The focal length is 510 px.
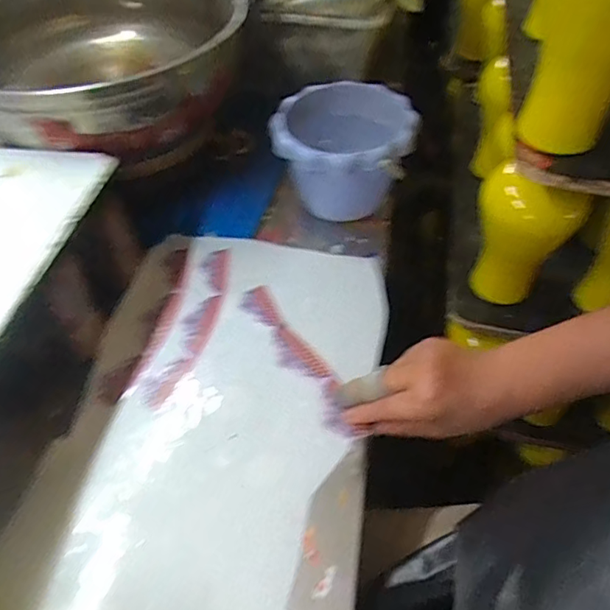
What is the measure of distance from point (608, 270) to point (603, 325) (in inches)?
6.72

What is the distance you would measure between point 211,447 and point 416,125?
38.3cm

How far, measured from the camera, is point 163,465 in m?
0.44

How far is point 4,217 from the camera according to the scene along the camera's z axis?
0.45m

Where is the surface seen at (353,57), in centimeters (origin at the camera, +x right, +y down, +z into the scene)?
(7.2, -37.2, 76.9)

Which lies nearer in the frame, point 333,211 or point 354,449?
point 354,449

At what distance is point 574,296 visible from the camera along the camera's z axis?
24.22 inches

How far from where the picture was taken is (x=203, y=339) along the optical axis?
526 mm

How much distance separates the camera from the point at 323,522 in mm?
406

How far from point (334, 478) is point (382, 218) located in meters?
0.32

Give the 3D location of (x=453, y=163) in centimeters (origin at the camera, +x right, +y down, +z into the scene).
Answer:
(33.0, -31.4, 114.2)

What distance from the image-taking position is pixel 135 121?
0.51m

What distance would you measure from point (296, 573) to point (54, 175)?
40.4 centimetres

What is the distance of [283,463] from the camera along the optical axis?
17.39 inches

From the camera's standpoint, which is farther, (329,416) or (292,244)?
(292,244)

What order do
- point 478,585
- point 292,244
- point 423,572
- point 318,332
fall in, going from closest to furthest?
point 478,585 < point 423,572 < point 318,332 < point 292,244

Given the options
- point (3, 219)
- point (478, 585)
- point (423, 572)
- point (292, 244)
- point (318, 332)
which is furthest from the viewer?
point (292, 244)

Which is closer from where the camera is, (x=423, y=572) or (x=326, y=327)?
(x=423, y=572)

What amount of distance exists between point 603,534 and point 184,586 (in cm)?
28.8

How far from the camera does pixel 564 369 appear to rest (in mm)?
411

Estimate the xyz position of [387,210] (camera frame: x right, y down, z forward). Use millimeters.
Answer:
(99, -114, 617)

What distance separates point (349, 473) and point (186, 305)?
25.4 centimetres

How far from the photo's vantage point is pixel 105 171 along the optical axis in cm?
47.8
